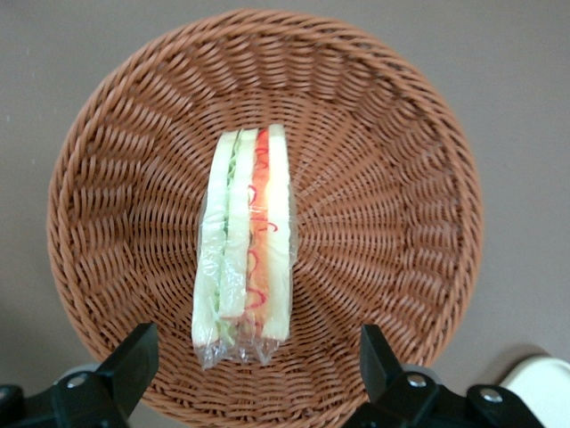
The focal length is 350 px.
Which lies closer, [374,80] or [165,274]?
[374,80]

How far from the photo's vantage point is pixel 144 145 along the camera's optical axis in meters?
0.255

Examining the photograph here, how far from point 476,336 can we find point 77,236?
13.22 inches

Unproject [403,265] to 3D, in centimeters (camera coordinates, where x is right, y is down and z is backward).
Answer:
(9.4, 3.8, -27.8)

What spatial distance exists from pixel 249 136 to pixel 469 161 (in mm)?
146

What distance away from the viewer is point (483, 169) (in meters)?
0.292

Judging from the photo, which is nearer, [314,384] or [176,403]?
[176,403]

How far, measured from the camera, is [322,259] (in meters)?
0.278

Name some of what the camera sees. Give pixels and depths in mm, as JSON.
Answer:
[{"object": "basket", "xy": [401, 178], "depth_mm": 270}]

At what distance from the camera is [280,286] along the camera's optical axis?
0.567ft

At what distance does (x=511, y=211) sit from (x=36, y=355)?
0.423 metres

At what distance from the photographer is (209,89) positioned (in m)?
0.251

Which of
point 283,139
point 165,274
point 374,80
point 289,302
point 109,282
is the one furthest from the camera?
point 165,274

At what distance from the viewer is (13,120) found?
26.7 centimetres

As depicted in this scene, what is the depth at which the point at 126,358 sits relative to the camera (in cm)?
11.9

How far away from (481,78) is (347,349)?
0.248m

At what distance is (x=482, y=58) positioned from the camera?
0.922 ft

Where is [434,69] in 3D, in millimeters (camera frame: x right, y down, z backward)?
(120, -121, -280)
